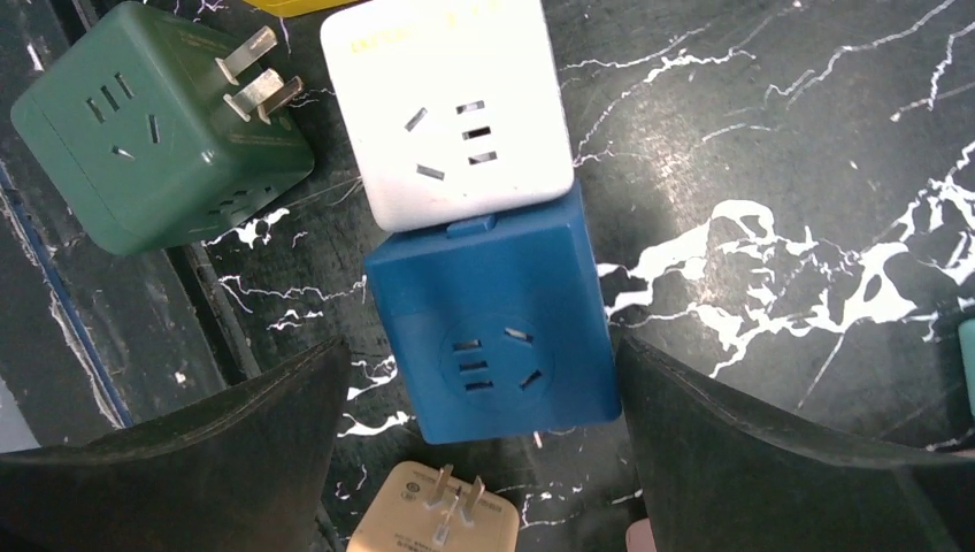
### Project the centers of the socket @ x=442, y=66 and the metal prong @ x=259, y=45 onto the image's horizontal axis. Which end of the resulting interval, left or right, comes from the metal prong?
left

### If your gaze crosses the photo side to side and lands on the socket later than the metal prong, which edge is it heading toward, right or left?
right

